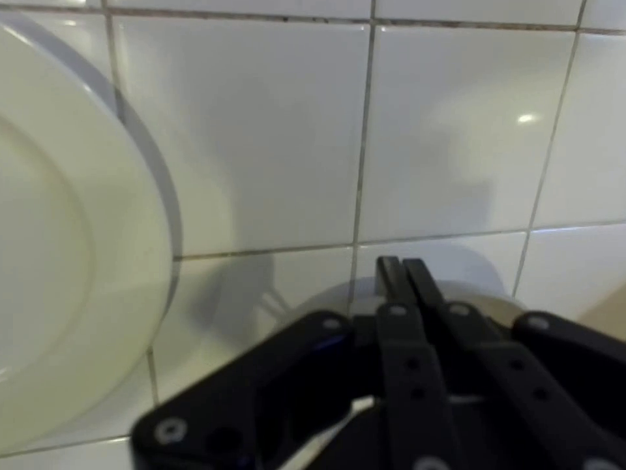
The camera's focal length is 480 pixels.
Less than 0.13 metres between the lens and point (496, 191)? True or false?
false

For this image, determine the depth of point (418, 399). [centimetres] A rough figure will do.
roughly 9 centimetres

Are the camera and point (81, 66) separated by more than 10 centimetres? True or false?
true

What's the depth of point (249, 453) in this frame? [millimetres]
roughly 87 millimetres

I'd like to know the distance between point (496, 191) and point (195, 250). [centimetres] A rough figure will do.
roughly 17 centimetres

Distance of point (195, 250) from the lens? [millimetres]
roughly 242 millimetres

